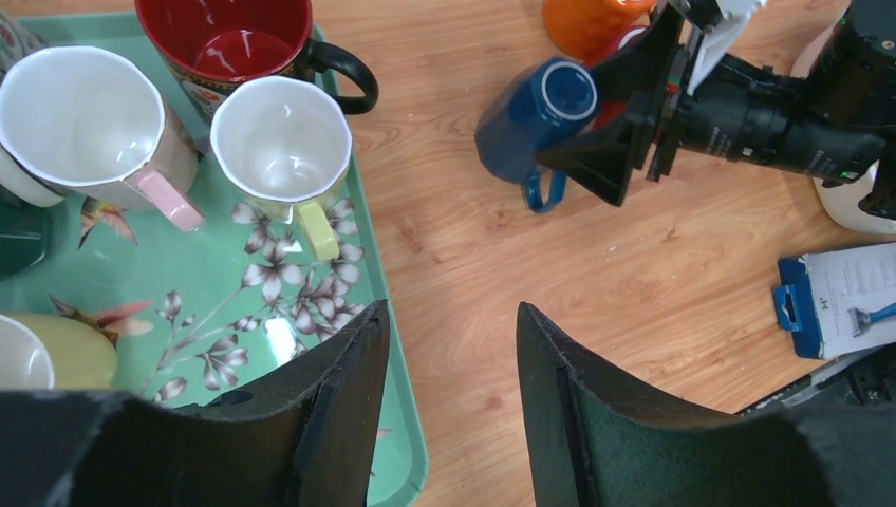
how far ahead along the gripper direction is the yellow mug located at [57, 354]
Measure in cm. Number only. 3.9
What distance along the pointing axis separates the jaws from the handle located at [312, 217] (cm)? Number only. 12.6
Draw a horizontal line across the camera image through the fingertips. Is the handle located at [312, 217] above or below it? above
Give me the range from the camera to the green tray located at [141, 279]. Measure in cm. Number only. 35.3
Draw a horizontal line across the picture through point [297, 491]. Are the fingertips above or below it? above
